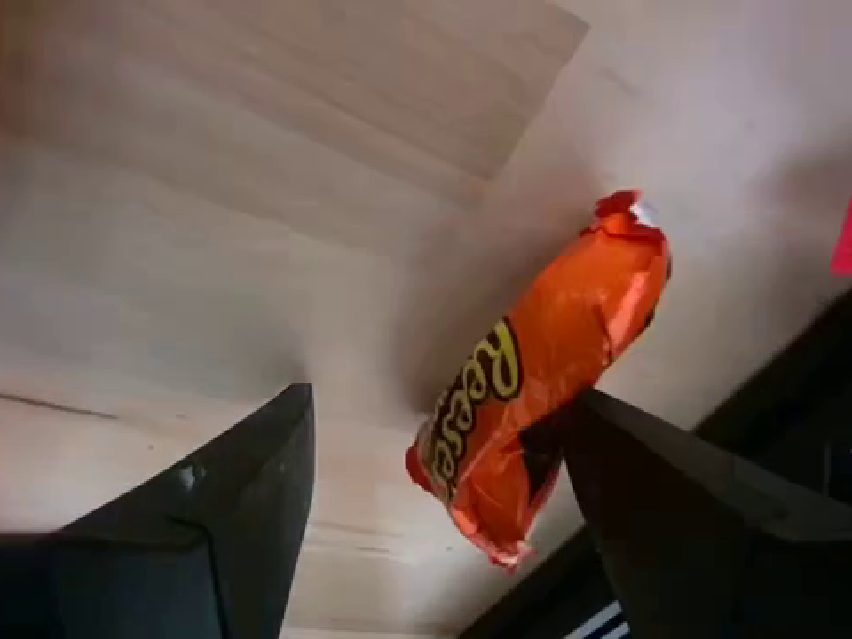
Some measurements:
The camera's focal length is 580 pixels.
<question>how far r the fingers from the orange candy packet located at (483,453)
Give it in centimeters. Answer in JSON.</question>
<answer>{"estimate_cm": 1.4}</answer>
